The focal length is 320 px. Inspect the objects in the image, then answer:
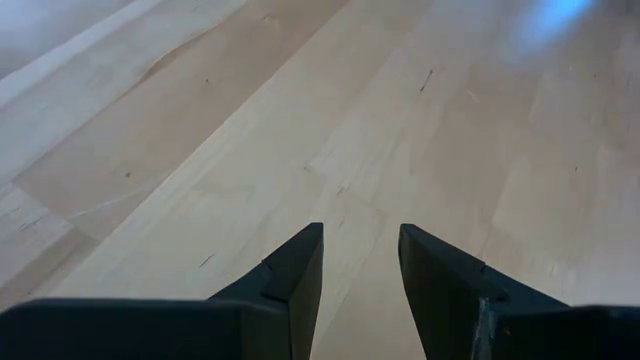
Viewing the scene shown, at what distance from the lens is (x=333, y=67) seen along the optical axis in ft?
0.650

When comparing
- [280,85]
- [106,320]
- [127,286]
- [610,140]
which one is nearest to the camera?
[106,320]

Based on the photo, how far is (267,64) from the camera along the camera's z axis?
19.0 cm

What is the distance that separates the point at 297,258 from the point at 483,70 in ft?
0.682

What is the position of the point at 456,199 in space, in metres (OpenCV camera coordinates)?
(0.071, 0.009, 0.173)

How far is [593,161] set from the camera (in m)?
0.202

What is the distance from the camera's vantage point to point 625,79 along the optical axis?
24.4 cm

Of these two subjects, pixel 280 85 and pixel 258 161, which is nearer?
pixel 258 161

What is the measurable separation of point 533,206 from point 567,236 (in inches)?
0.89

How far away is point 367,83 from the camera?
0.198 metres

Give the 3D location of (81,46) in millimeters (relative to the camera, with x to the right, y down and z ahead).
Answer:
(-130, -74, 172)

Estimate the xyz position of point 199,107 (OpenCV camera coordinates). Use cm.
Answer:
(-6.5, -4.0, 16.9)

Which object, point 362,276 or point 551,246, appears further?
point 551,246

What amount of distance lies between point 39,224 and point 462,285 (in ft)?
0.526

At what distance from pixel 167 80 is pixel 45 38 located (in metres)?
0.068

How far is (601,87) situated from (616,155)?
0.200 feet

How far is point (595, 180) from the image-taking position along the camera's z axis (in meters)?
0.195

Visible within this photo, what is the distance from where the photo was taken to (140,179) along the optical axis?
14.8 centimetres

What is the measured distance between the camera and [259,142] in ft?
0.547

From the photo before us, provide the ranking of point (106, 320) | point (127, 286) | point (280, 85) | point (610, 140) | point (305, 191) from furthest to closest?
point (610, 140) > point (280, 85) > point (305, 191) > point (127, 286) > point (106, 320)

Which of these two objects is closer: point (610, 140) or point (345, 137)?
point (345, 137)

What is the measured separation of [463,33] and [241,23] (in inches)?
6.21

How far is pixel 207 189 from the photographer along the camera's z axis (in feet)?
0.496
